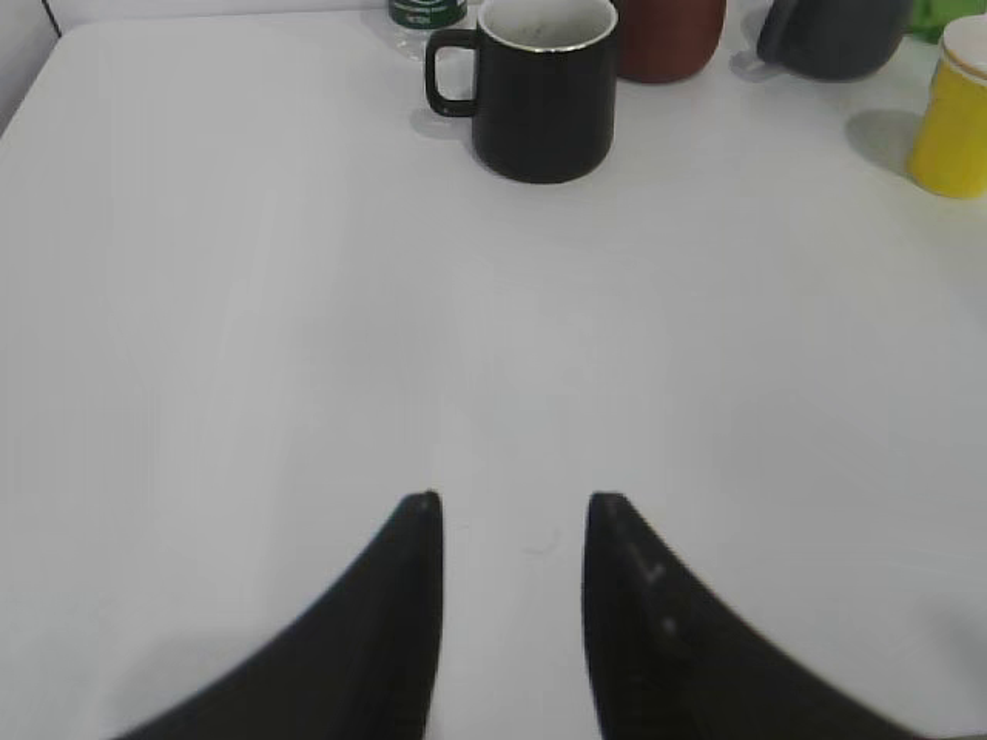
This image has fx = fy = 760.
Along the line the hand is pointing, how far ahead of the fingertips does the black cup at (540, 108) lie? 13.8 in
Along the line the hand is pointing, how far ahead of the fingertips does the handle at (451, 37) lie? 15.0 in
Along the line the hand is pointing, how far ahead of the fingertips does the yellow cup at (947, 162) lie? 13.5 in
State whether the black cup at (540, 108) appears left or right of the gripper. Right
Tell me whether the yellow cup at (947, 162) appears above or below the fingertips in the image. Above
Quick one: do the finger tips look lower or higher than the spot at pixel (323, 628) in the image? Higher
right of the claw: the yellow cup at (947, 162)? Yes
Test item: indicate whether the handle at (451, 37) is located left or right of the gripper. Left
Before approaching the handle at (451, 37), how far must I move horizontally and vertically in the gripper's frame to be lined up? 1.2 in to the left and 3.2 in up
